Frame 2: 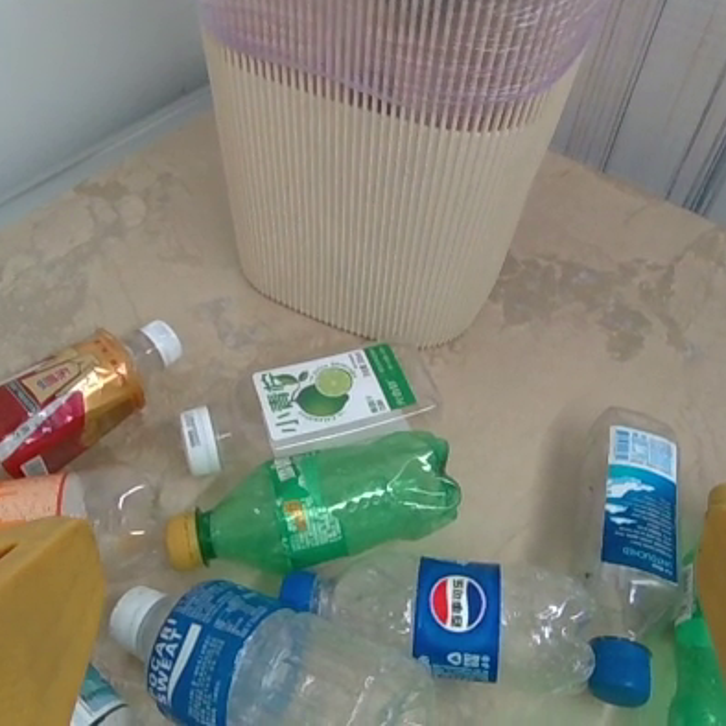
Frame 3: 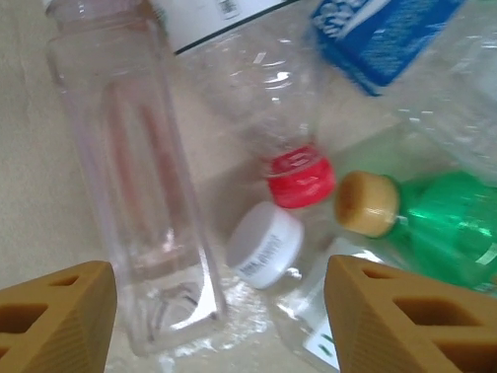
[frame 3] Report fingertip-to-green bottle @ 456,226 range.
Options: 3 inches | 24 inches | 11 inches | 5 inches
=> 5 inches
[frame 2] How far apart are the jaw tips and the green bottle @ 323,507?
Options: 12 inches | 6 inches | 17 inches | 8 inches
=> 12 inches
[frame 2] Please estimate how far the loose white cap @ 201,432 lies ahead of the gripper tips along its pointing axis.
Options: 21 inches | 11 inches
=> 11 inches
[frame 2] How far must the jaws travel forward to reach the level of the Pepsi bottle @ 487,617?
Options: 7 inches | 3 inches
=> 7 inches
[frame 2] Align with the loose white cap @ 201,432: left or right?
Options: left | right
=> left
